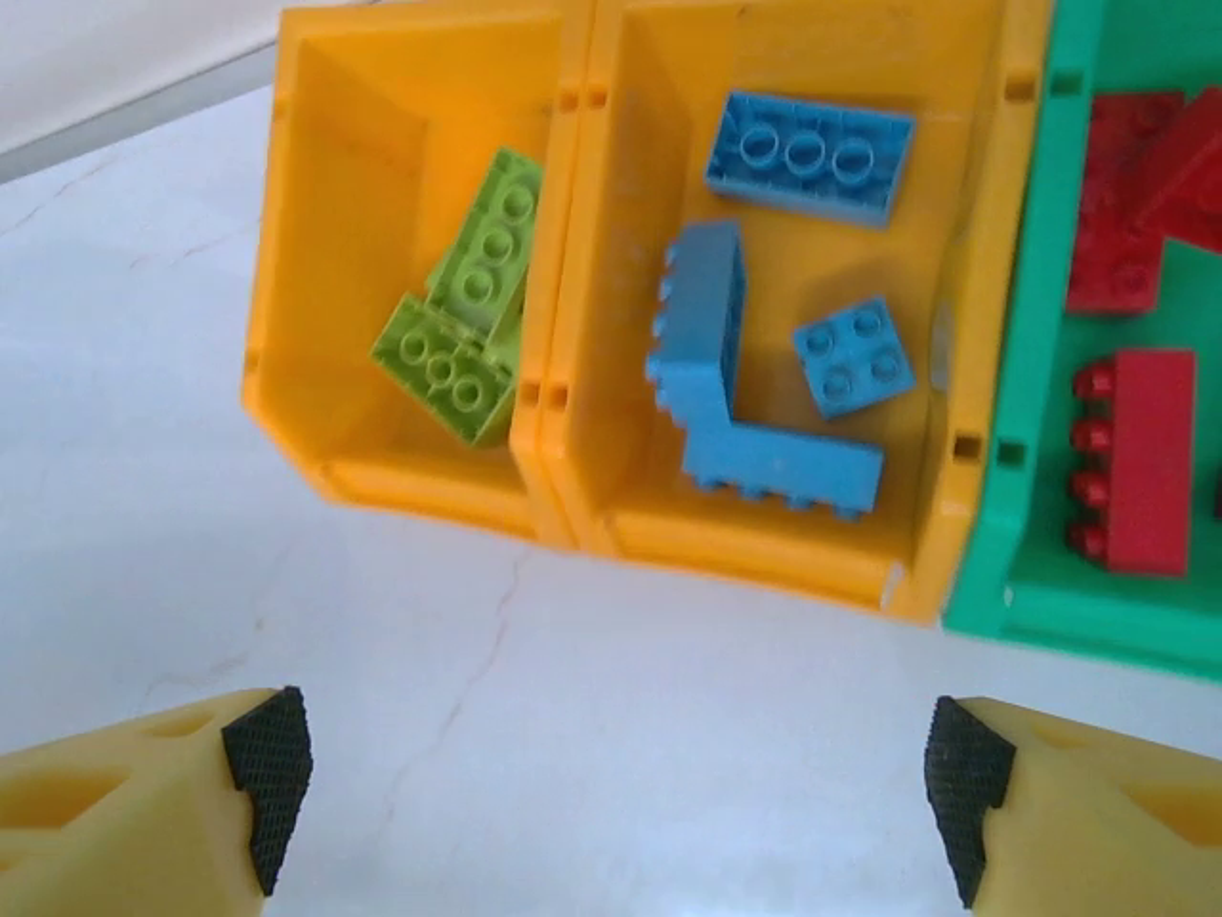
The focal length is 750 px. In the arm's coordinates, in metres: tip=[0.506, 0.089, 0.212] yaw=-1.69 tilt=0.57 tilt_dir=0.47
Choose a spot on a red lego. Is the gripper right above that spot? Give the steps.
Red lego: pixel (1138, 392)
Where the gripper would land: (778, 566)
Offset right in the picture ≈ 0.099 m
Offset up in the picture ≈ 0.054 m
Picture right, in the arm's axes = (cos(yaw), sin(yaw)) = (cos(-1.69), sin(-1.69)) = (-0.119, -0.993)
Picture up, in the arm's axes = (-sin(yaw), cos(yaw)) = (0.993, -0.119)
Move = offset right × picture right + offset up × picture up = 0.099 × (-0.119, -0.993) + 0.054 × (0.993, -0.119) = (0.042, -0.105) m
Target = tip + move = (0.506, 0.089) + (0.042, -0.105) = (0.548, -0.016) m
Distance to move = √(0.042² + (-0.105)²) = 0.113 m
Lined up (within 0.02 m)? 0.113 ≥ 0.02, so no
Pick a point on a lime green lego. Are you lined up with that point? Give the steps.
Lime green lego: pixel (434, 358)
Where the gripper would land: (778, 566)
Offset right in the picture ≈ -0.139 m
Offset up in the picture ≈ 0.074 m
Picture right, in the arm's axes = (cos(yaw), sin(yaw)) = (cos(-1.69), sin(-1.69)) = (-0.119, -0.993)
Picture up, in the arm's axes = (-sin(yaw), cos(yaw)) = (0.993, -0.119)
Move = offset right × picture right + offset up × picture up = -0.139 × (-0.119, -0.993) + 0.074 × (0.993, -0.119) = (0.090, 0.129) m
Target = tip + move = (0.506, 0.089) + (0.090, 0.129) = (0.596, 0.218) m
Distance to move = √(0.090² + 0.129²) = 0.157 m
Lined up (within 0.02 m)? 0.157 ≥ 0.02, so no
